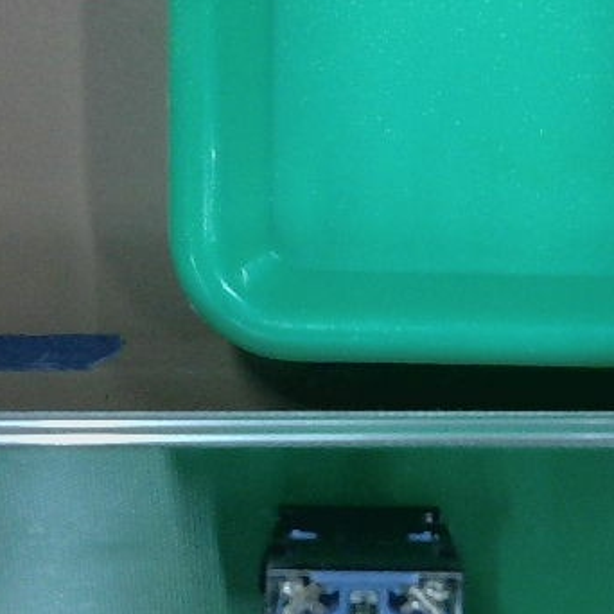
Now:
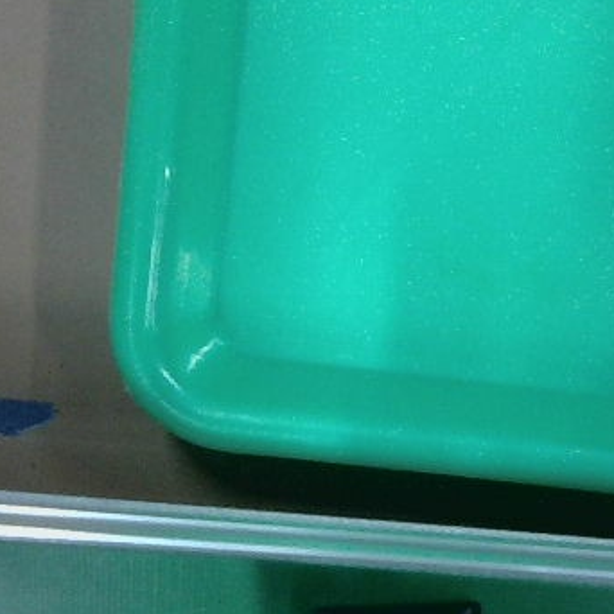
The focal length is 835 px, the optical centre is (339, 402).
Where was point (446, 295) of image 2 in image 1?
[495, 191]
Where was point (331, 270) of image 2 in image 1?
[379, 176]
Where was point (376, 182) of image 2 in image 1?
[416, 83]
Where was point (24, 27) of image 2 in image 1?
out of view
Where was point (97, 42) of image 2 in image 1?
out of view
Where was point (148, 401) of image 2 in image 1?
[212, 318]
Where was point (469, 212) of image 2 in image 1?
[513, 104]
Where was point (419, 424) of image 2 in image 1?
[480, 318]
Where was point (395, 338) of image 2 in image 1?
[448, 240]
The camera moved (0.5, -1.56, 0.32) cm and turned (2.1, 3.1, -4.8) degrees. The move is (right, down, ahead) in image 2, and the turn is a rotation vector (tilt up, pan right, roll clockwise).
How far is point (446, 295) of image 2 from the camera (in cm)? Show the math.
Match in image 1: (495, 191)
Lens distortion: small
Without the rotation = (495, 191) rotated by (-2.1, -3.1, 4.8) degrees = (463, 237)
Shift in y = 237 - 295 = -58 px
Pixels from centre = 237 - 402 = -165 px
Depth = (focal length * move down - pixels from centre * move ahead) / shift = (835 * (-1.56) - (-165) * 0.32) / (-58) = (-1302.6 - (-52.8)) / (-58) = -1249.8 / (-58) = 21.5 cm
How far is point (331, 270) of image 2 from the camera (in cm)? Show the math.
Match in image 1: (379, 176)
Lens distortion: small
Without the rotation = (379, 176) rotated by (-2.1, -3.1, 4.8) degrees = (351, 211)
Shift in y = 211 - 270 = -59 px
Pixels from centre = 211 - 402 = -191 px
Depth = (focal length * move down - pixels from centre * move ahead) / shift = (835 * (-1.56) - (-191) * 0.32) / (-59) = (-1302.6 - (-61.12)) / (-59) = -1241.48 / (-59) = 21.0 cm
